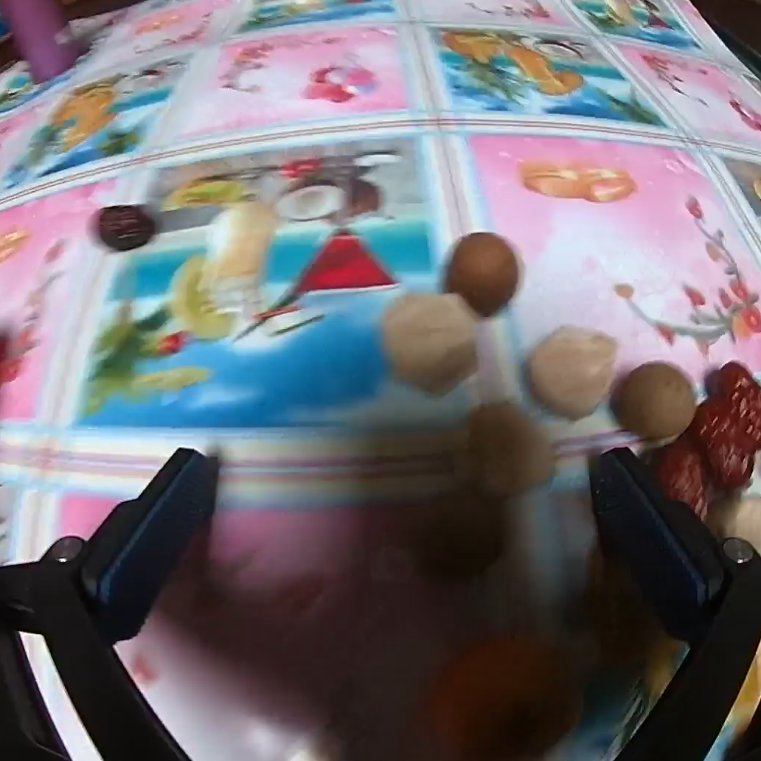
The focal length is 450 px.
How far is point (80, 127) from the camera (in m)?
0.218
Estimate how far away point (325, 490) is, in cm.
11.0
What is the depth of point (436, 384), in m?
0.119
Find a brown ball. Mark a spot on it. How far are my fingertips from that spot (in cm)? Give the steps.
Where the fingertips would meet: pixel (400, 443), depth ≈ 13.1 cm
Brown ball: pixel (481, 273), depth ≈ 12.2 cm
Forward = object depth - fingertip depth = 12.2 - 13.1 = -0.9 cm
Right of the fingertips ≈ 2.2 cm
Down from the fingertips ≈ -4.9 cm
Total distance = sqrt(forward^2 + right^2 + down^2) = sqrt((-0.9)^2 + 2.2^2 + (-4.9)^2) = 5.4 cm
